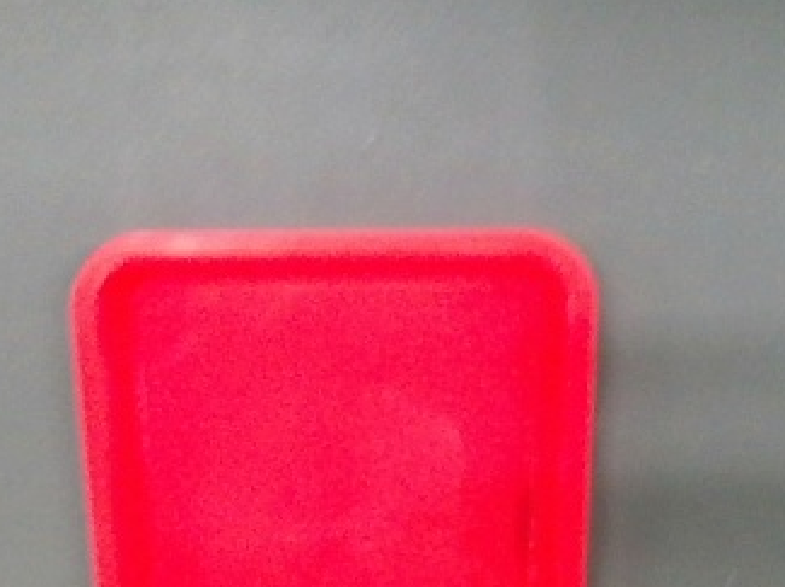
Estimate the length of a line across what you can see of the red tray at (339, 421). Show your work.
Real span ≈ 26.8 cm
Edges: (92, 526), (585, 526)
Apparent span = 585 − 92 = 493 px
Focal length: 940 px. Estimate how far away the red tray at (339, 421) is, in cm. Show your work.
Depth = focal length × real span ÷ apparent span = 940 × 26.8 ÷ 493 = 51.1 cm
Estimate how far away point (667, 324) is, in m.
0.48
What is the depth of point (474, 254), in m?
0.46
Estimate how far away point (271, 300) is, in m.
0.50
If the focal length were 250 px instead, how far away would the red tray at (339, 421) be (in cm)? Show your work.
Depth = focal length × real span ÷ apparent span = 250 × 26.8 ÷ 493 = 13.6 cm
